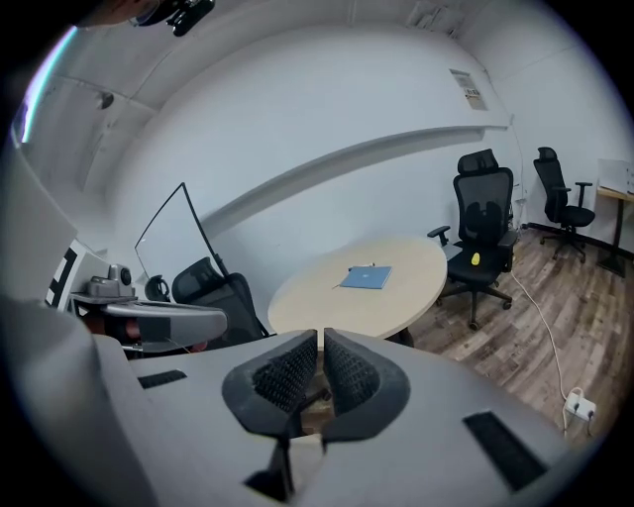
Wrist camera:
What depth would a depth sensor at the camera report for the point at (388, 211)? (in m) -> 1.28 m
Based on this photo, what's the distance between the blue notebook located at (366, 278) and the point at (242, 251)? (in m) -> 1.18 m
Range to the point at (270, 269)? (in m) -> 1.39 m
